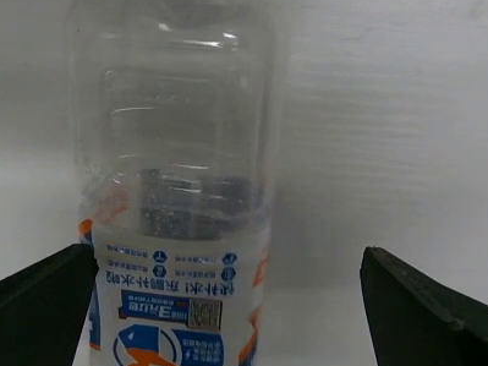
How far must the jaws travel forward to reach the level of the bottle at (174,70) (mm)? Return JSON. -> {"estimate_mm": 75}
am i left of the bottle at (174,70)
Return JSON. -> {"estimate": false}
